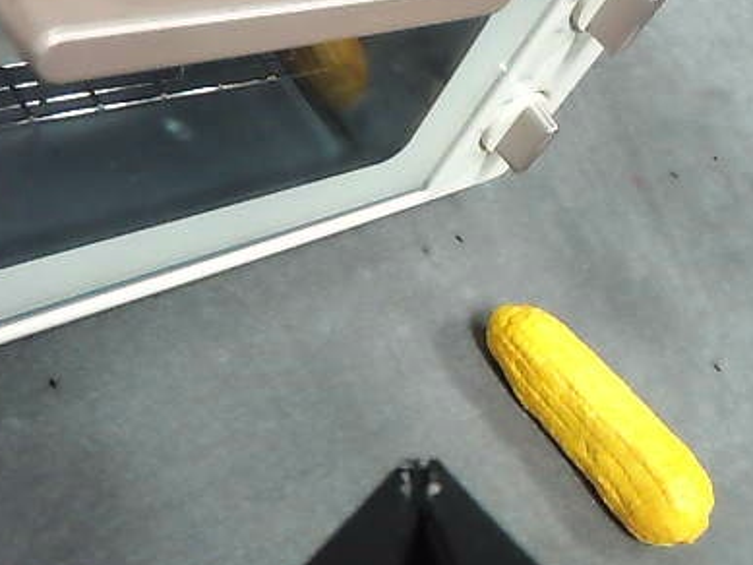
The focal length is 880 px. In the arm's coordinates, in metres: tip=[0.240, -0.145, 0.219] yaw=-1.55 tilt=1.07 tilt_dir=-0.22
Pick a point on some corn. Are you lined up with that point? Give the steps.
Corn: pixel (599, 420)
Spot straight below the gripper: below the picture
Offset right in the picture ~ 0.162 m
Offset up in the picture ~ 0.152 m
Picture right, in the arm's axes = (cos(yaw), sin(yaw)) = (cos(-1.55), sin(-1.55)) = (0.021, -1.000)
Picture up, in the arm's axes = (-sin(yaw), cos(yaw)) = (1.000, 0.021)
Move = offset right * picture right + offset up * picture up = 0.162 * (0.021, -1.000) + 0.152 * (1.000, 0.021) = (0.155, -0.159) m
New position = tip + move = (0.240, -0.145) + (0.155, -0.159) = (0.395, -0.304) m
Distance to move = sqrt(0.155**2 + (-0.159)**2) = 0.222 m
Lined up (within 0.02 m)? 0.222 >= 0.02, so no
